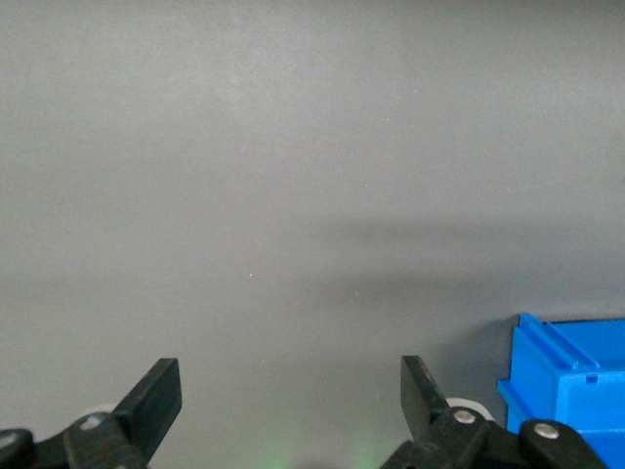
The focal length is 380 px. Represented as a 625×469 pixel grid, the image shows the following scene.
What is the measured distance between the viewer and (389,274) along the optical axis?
549mm

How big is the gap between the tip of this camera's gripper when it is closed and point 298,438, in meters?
0.534

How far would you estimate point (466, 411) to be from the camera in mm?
106

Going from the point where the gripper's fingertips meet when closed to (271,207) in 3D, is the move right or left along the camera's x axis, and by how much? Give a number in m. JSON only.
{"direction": "left", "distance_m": 0.050}

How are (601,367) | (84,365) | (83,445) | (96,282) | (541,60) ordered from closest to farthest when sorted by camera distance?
(83,445) → (601,367) → (541,60) → (96,282) → (84,365)

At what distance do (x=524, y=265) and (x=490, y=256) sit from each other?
2.08 inches

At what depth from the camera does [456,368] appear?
0.587m

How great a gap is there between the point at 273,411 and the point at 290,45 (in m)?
0.543

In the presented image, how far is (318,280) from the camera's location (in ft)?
1.814

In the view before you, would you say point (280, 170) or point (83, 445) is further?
point (280, 170)

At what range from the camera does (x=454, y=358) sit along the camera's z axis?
1.910 feet

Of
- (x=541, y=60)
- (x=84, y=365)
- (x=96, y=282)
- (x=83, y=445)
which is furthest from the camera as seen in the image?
(x=84, y=365)

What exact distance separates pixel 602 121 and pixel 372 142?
0.300 m

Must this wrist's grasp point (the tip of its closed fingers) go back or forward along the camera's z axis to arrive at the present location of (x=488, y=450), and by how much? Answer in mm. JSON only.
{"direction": "back", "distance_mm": 65}

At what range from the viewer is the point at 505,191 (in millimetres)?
515

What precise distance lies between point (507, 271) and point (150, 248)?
1.693 ft

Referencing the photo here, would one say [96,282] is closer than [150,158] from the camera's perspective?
No

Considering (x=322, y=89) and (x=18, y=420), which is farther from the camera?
(x=18, y=420)

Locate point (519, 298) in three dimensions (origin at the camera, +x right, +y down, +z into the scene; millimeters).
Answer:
(300, 88, 555)

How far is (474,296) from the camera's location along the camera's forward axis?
556mm

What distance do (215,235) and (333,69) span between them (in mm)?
274

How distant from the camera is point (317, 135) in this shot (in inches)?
19.69

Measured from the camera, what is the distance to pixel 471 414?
4.05 inches

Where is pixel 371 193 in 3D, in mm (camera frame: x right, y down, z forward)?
(77, -61, 519)

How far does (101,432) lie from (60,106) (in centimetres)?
53.4

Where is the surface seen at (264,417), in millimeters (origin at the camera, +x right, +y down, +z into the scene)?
(-84, 292, 616)

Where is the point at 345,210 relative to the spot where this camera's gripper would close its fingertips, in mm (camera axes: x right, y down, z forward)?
(51, -101, 362)
